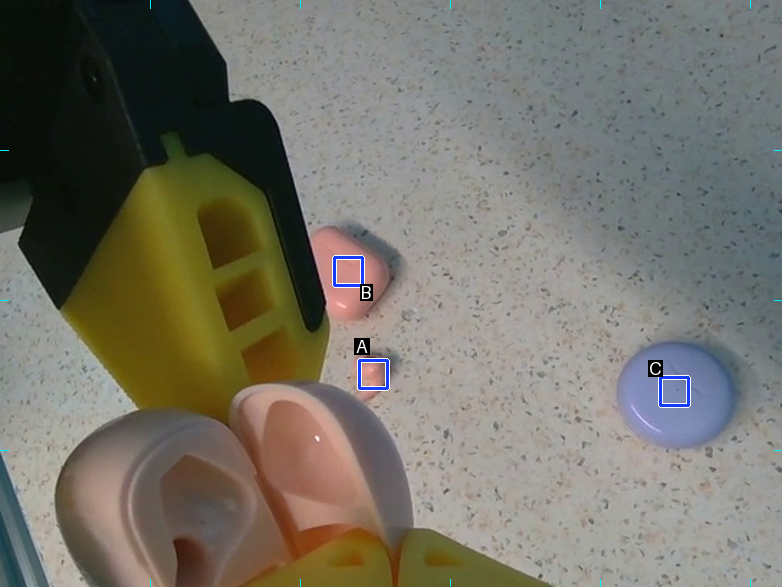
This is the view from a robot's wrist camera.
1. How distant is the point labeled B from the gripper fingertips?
245 mm
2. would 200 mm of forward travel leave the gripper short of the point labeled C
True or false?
false
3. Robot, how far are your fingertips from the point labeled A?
218 mm
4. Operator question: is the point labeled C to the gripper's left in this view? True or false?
false
